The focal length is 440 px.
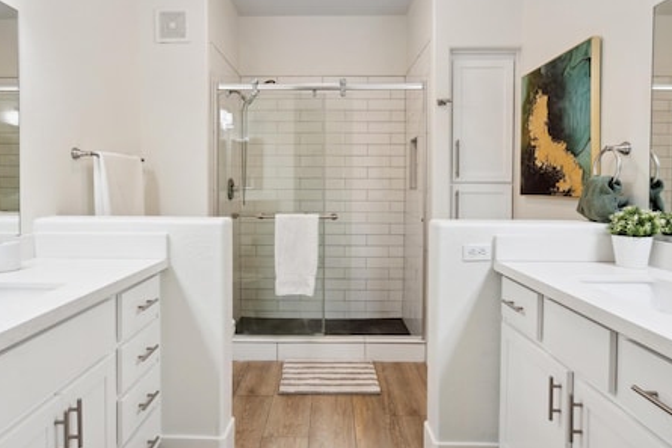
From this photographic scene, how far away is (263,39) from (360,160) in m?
1.36

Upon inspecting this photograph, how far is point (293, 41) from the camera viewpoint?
370 cm

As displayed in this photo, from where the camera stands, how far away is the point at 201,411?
1.83 meters

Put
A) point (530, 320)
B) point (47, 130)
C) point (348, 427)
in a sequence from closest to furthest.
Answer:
1. point (530, 320)
2. point (47, 130)
3. point (348, 427)

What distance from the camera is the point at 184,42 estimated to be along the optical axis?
2.77 metres

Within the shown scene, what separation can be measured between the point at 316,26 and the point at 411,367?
285 centimetres

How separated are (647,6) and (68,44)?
251cm

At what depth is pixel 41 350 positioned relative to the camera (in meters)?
1.01

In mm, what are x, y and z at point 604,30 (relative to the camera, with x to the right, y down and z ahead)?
(1235, -895, 1994)

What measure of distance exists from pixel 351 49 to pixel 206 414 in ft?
10.0

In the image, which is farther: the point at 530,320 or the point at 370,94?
the point at 370,94

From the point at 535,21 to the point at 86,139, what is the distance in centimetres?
267

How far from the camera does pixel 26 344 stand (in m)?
0.95

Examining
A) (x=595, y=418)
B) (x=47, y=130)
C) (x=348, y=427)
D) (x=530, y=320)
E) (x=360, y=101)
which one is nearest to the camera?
(x=595, y=418)

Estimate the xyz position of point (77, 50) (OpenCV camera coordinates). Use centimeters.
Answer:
(-127, -85, 204)

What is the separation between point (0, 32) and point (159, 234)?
0.95 m

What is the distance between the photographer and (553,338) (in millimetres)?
1374

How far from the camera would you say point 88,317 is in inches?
47.5

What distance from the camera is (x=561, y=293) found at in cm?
129

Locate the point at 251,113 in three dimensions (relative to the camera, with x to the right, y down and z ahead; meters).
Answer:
(-0.62, -0.81, 3.13)

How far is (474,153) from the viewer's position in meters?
2.97

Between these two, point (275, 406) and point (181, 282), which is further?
point (275, 406)

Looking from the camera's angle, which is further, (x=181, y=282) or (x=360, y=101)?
(x=360, y=101)
